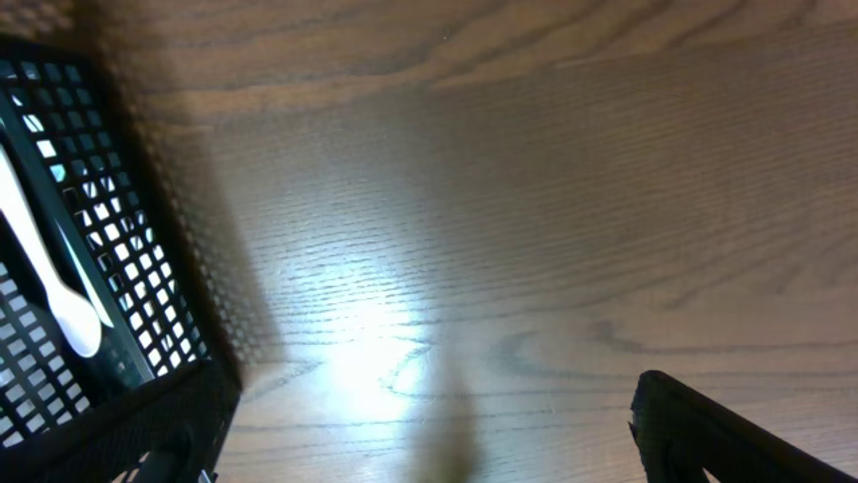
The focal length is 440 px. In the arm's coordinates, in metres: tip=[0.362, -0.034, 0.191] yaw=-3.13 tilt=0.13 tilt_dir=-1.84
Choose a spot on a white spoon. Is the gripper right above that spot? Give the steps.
White spoon: pixel (75, 315)
Spot straight below the gripper: (416, 199)
Gap right in the image ~ -0.239 m
Gap up in the image ~ -0.081 m
Image right, in the arm's axes = (cos(yaw), sin(yaw)) = (cos(-3.13), sin(-3.13)) = (-1.000, -0.012)
Image up, in the arm's axes = (-sin(yaw), cos(yaw)) = (0.012, -1.000)
Move = gap right * image right + gap up * image up = -0.239 * (-1.000, -0.012) + (-0.081) * (0.012, -1.000) = (0.238, 0.084) m
Target = tip + move = (0.362, -0.034) + (0.238, 0.084) = (0.600, 0.050) m
Distance to move = sqrt(0.238**2 + 0.084**2) = 0.252 m
Lined up (within 0.02 m)? 0.252 >= 0.02, so no
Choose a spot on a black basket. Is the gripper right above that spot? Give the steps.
Black basket: pixel (99, 209)
Spot straight below the gripper: (416, 199)
Gap right in the image ~ -0.171 m
Gap up in the image ~ 0.007 m, after correcting for the viewing angle (in raw pixels, the point is below the landing spot)
Image right, in the arm's axes = (cos(yaw), sin(yaw)) = (cos(-3.13), sin(-3.13)) = (-1.000, -0.012)
Image up, in the arm's axes = (-sin(yaw), cos(yaw)) = (0.012, -1.000)
Move = gap right * image right + gap up * image up = -0.171 * (-1.000, -0.012) + 0.007 * (0.012, -1.000) = (0.171, -0.005) m
Target = tip + move = (0.362, -0.034) + (0.171, -0.005) = (0.533, -0.039) m
Distance to move = sqrt(0.171**2 + (-0.005)**2) = 0.171 m
Lined up (within 0.02 m)? 0.171 >= 0.02, so no
